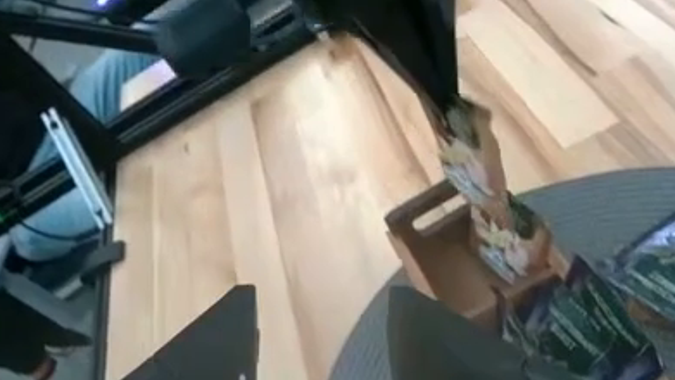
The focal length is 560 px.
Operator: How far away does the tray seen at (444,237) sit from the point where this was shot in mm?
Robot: 379
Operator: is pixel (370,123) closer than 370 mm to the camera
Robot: Nope.
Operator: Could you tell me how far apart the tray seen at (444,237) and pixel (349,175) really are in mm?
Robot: 142
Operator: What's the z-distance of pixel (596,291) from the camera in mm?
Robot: 287
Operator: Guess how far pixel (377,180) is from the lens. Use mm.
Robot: 482
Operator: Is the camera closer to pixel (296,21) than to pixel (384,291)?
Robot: Nope.
